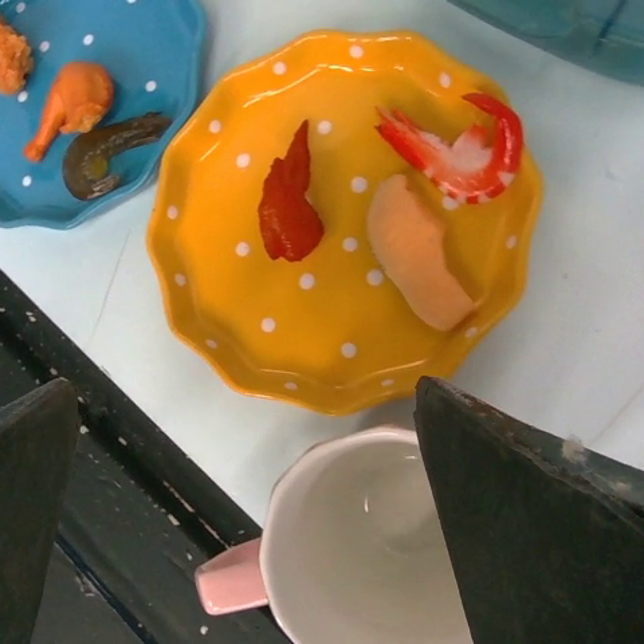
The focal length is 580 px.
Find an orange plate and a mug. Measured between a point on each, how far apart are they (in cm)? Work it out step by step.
Orange plate: at (307, 332), depth ≈ 29.7 cm
Mug: at (348, 566), depth ≈ 22.5 cm
Gap in the image plane ≈ 9.1 cm
Depth gap = 29.7 - 22.5 = 7.2 cm
Distance = √(gap in the image plane² + depth gap²) = √(9.1² + 7.2²) = 11.6 cm
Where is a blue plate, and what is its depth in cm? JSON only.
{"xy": [137, 36], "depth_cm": 35.2}
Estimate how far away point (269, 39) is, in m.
0.333
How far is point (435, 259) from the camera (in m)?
0.270
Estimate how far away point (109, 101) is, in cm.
33.0
